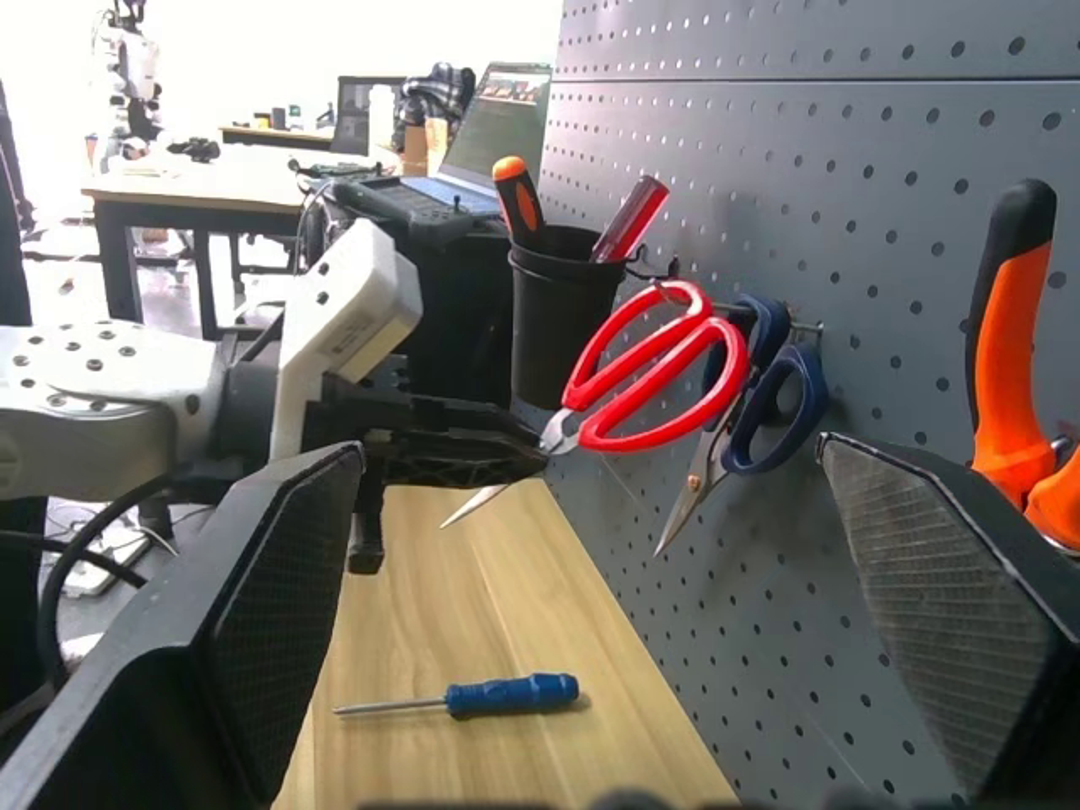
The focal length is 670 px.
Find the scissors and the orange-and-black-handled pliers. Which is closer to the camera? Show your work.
Scissors: pixel (684, 338), depth ≈ 30.4 cm
Orange-and-black-handled pliers: pixel (1015, 454), depth ≈ 17.6 cm
Compare the depths: 17.6 < 30.4
Answer: orange-and-black-handled pliers
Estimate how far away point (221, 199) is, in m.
1.211
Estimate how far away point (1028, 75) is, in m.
0.218
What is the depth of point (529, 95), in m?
1.022
